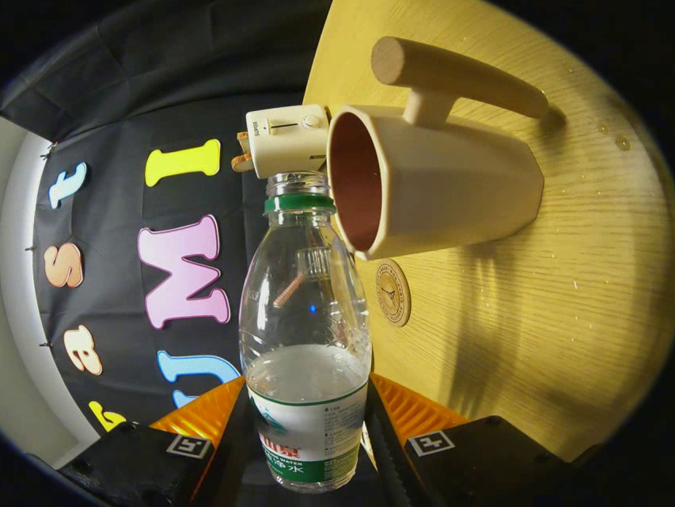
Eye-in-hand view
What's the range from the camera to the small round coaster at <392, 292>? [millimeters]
approx. 335 mm
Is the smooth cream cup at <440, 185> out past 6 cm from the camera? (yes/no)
yes
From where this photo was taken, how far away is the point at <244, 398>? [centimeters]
approx. 10.1 cm
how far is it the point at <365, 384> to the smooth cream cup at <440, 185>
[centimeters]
approx. 10.2 cm
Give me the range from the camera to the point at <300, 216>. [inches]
approx. 4.2 in
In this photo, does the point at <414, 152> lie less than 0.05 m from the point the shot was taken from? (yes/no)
no
